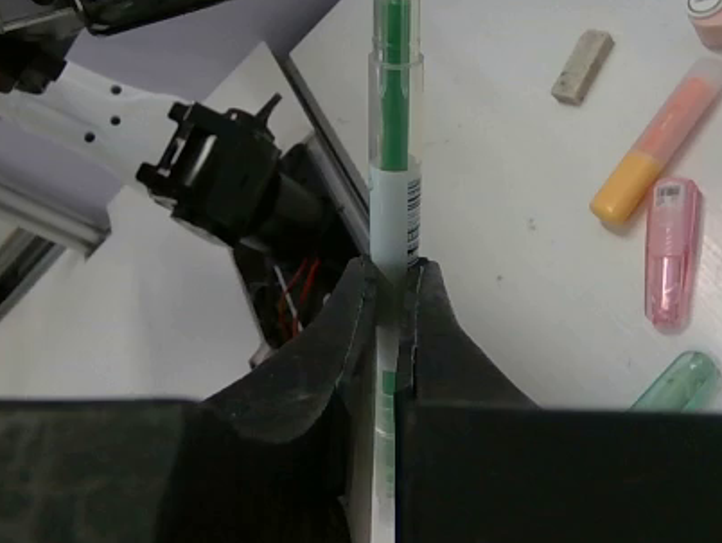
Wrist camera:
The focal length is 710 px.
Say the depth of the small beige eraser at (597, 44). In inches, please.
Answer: Somewhere near 19.0 in.
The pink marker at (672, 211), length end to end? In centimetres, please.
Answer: 8.4 cm, roughly.
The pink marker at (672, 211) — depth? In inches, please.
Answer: 15.2 in or so.
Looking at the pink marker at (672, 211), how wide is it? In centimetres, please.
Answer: That'd be about 2.6 cm.
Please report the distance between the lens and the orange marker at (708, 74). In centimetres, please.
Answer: Estimated at 41.7 cm.
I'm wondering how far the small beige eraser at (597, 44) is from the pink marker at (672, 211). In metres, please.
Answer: I'd say 0.148 m.
